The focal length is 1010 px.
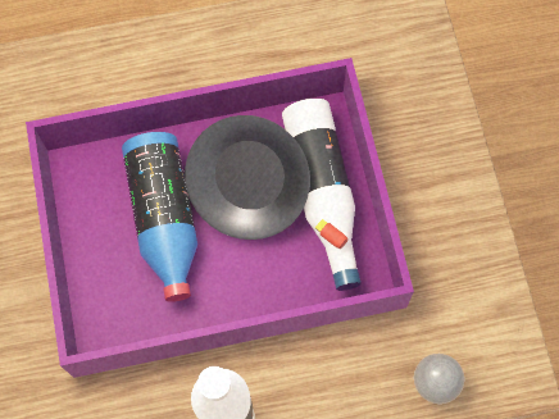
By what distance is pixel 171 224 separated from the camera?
116.2 centimetres

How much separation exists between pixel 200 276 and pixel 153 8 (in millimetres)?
1156

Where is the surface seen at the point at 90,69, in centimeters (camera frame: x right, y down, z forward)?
(-24.6, -18.2, 130.8)

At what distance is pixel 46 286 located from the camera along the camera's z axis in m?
1.212

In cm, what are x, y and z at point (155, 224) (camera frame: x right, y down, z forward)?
(-14.3, 1.8, 116.2)

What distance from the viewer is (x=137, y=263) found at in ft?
3.994

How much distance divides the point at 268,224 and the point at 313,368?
177mm

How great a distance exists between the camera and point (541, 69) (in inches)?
85.18

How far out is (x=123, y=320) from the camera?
3.916ft

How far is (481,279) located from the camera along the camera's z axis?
1.209 metres

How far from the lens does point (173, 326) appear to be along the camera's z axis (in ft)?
3.908

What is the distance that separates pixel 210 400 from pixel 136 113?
41.9 centimetres

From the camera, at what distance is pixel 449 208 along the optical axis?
4.067 ft

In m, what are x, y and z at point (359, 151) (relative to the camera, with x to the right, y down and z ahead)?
(0.100, -0.072, 1.257)

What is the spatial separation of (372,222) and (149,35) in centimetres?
38.7

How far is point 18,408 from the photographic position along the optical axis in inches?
45.81
